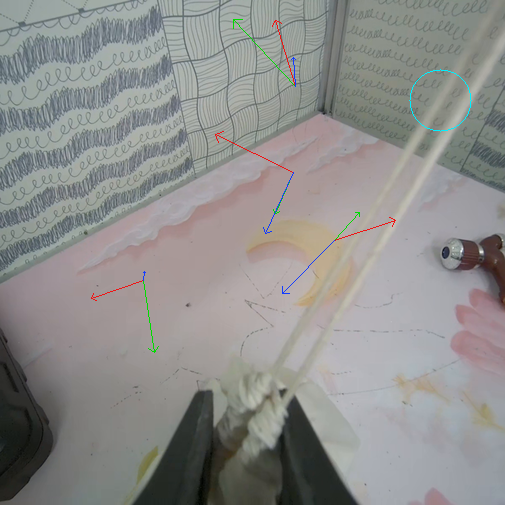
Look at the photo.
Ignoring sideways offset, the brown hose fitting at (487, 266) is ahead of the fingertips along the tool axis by 10.1 inches.
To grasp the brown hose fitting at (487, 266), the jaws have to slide right.
